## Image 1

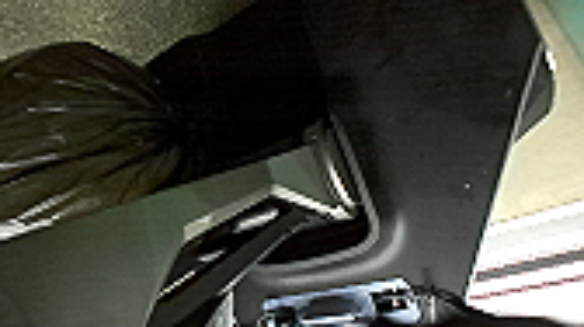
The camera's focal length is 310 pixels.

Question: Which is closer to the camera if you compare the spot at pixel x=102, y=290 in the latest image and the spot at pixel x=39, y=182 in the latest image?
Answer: The spot at pixel x=102, y=290 in the latest image.

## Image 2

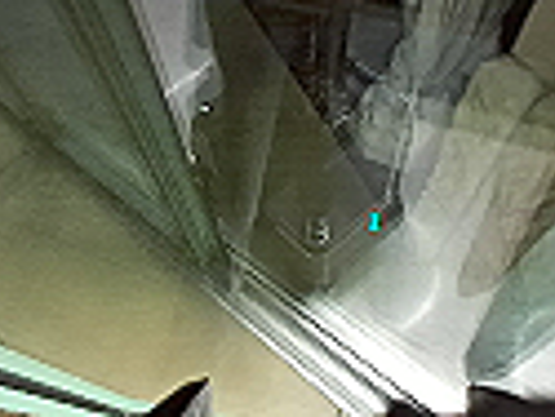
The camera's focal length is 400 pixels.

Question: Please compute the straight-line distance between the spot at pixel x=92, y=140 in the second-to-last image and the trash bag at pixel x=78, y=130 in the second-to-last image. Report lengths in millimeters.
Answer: 14 mm.

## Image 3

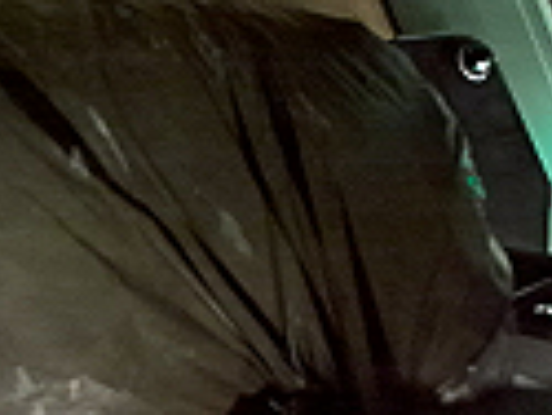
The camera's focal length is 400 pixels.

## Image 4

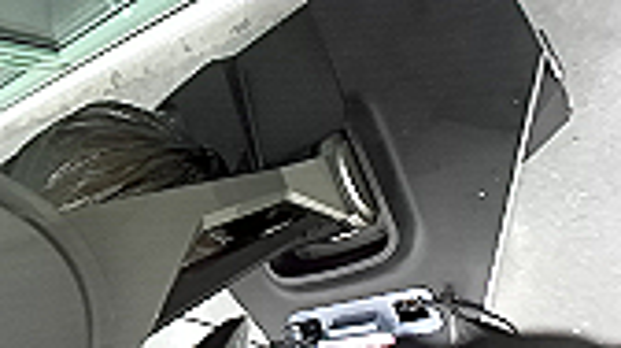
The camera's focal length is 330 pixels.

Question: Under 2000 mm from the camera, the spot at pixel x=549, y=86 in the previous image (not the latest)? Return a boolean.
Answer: True

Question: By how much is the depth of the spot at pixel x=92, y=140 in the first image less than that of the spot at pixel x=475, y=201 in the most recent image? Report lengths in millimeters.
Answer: 115 mm.

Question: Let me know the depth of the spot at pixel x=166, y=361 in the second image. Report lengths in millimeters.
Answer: 1320 mm.

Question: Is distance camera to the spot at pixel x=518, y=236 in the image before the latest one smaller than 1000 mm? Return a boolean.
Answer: True

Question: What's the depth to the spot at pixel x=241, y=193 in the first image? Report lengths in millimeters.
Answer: 228 mm.

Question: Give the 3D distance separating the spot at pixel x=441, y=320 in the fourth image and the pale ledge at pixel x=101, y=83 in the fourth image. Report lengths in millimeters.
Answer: 1218 mm.

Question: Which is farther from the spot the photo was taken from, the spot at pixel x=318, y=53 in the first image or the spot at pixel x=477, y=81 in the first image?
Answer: The spot at pixel x=318, y=53 in the first image.

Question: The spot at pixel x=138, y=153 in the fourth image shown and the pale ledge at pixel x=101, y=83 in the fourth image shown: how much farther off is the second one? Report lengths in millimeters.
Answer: 754 mm.

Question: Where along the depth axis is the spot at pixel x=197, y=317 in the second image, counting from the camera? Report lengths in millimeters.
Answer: 1410 mm.

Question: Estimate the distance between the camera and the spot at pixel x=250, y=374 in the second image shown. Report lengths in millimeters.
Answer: 1339 mm.

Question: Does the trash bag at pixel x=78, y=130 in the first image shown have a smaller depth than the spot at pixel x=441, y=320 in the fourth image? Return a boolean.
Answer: True

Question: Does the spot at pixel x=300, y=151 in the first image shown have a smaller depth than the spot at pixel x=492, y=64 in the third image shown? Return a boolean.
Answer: True

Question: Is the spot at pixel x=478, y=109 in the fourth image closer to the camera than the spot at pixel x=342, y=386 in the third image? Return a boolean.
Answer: False

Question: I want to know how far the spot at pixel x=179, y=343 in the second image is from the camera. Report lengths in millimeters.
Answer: 1358 mm.

